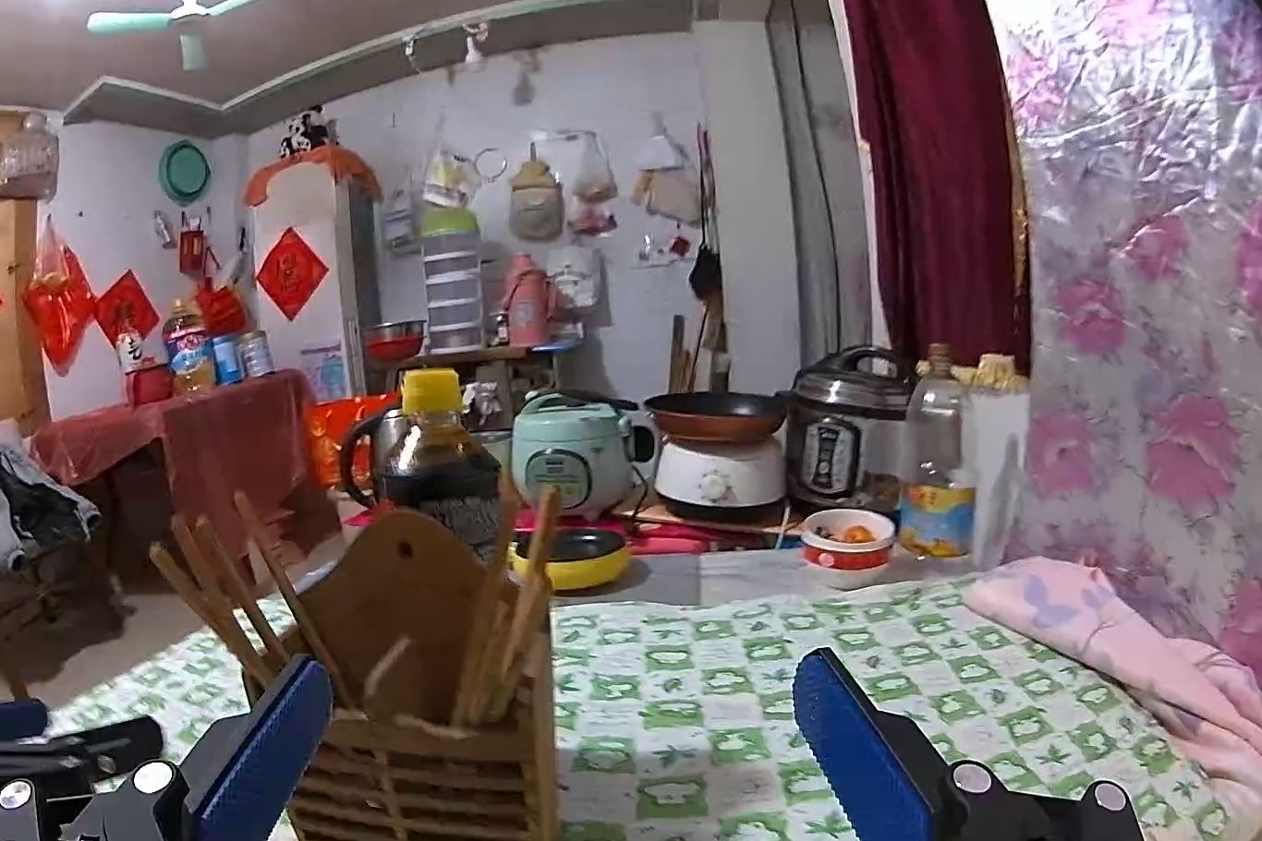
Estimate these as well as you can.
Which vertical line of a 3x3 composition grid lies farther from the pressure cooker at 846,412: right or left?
left

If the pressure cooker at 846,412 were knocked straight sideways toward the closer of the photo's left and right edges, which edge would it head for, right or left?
right

